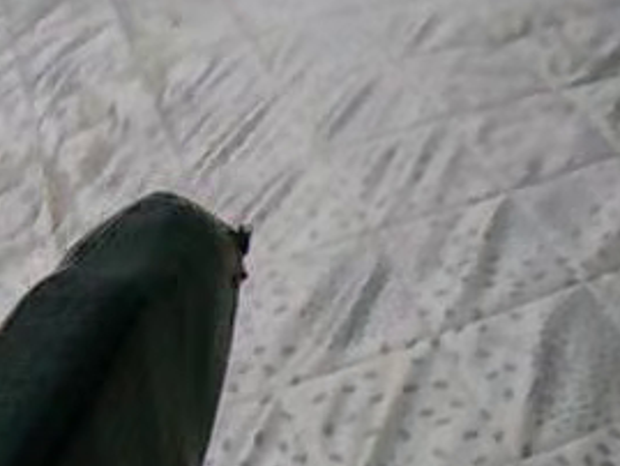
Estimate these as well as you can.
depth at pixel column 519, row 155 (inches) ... 26
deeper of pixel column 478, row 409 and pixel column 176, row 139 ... pixel column 176, row 139
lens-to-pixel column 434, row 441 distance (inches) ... 20
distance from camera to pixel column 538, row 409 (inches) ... 20
